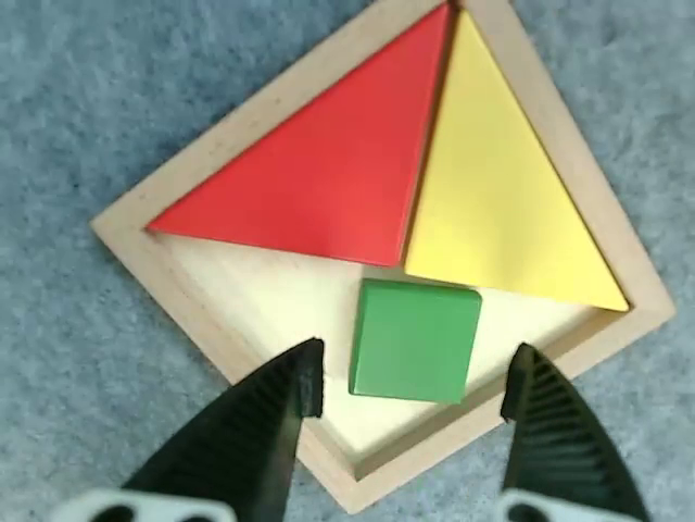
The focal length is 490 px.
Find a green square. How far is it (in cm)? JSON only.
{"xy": [415, 340], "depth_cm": 14.1}
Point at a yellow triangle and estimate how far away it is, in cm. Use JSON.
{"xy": [494, 208], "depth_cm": 13.3}
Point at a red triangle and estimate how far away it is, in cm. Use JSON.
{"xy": [327, 175], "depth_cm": 12.8}
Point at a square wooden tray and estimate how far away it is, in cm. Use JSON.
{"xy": [218, 338], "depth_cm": 14.1}
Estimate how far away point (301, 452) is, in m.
0.150
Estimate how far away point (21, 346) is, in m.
0.146
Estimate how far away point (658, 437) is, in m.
0.168
